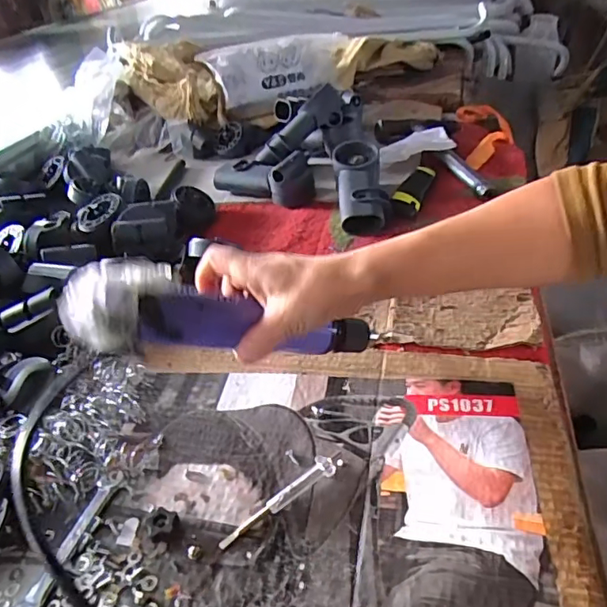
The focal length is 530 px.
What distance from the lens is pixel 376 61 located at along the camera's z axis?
1.098m

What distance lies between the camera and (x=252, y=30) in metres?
1.190

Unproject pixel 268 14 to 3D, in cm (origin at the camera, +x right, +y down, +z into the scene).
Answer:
(-8.1, -67.2, 125.3)

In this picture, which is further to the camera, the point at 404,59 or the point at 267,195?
the point at 404,59

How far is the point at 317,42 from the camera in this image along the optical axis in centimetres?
99.6

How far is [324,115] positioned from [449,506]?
0.635m

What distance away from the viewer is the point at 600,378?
0.889m

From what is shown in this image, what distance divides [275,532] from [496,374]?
233mm

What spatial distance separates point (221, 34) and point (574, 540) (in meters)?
1.155

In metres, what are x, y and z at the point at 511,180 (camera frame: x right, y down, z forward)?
(0.302, -0.179, 0.777)

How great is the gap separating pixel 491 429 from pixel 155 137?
0.852 meters

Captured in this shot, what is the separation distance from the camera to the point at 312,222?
72.1 centimetres

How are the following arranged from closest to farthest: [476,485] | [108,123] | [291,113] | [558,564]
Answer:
1. [558,564]
2. [476,485]
3. [291,113]
4. [108,123]

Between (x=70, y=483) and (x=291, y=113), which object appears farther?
(x=291, y=113)

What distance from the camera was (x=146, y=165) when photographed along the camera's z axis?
97.5 centimetres

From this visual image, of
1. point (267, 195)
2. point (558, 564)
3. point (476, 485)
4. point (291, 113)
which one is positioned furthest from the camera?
point (291, 113)

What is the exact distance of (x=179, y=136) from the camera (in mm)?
944

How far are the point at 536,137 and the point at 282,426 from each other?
2374 mm

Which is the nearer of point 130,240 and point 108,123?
point 130,240

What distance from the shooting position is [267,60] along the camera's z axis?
0.946m

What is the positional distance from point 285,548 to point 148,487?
118mm

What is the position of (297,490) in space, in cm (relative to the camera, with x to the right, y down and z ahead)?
(-0.5, 13.5, 38.3)

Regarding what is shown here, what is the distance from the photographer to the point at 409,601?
1.045ft
